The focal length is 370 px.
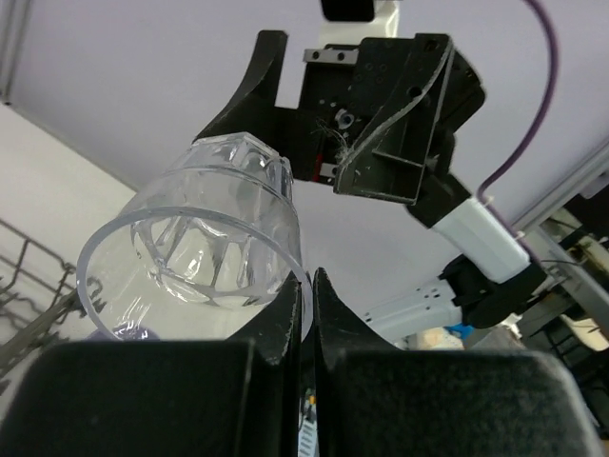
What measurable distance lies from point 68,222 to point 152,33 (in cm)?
37.7

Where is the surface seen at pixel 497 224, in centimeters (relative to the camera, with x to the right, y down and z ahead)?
(21.7, -0.7, 42.9)

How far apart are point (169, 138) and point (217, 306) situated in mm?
701

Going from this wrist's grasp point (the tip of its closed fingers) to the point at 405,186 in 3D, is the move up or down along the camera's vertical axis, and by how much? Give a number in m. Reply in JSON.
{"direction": "up", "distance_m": 0.045}

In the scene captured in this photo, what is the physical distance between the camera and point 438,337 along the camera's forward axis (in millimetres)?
964

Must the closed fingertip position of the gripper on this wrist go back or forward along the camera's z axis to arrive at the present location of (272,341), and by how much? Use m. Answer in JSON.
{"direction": "back", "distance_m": 0.070}

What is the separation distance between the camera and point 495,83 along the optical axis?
65.7cm

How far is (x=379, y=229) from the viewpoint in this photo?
815mm

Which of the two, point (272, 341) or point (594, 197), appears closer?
point (272, 341)

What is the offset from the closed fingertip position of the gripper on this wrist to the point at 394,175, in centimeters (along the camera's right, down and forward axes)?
(5.2, -5.1, 7.4)

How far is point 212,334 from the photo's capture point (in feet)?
0.532

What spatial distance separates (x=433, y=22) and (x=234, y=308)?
25.33 inches

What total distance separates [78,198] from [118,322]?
62.4cm

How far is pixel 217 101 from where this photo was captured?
0.736m

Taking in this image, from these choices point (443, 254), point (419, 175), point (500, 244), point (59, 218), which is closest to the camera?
point (419, 175)

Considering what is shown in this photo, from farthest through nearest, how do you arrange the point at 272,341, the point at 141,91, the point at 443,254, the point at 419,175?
the point at 443,254, the point at 141,91, the point at 419,175, the point at 272,341

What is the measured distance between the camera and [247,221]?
0.402 feet

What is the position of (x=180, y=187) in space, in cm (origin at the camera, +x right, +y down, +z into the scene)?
(-4.6, -1.5, 13.2)

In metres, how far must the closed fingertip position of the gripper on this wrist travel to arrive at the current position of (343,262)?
0.721

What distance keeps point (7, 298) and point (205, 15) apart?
548 millimetres

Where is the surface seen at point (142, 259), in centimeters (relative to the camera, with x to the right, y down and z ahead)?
(-6.9, 1.2, 15.3)

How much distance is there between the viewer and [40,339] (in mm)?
429

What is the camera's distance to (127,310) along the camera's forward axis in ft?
0.478

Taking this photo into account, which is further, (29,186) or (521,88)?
(521,88)

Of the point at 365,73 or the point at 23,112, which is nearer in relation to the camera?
the point at 365,73

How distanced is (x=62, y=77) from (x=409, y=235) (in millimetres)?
792

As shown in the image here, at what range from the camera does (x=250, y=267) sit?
0.171 m
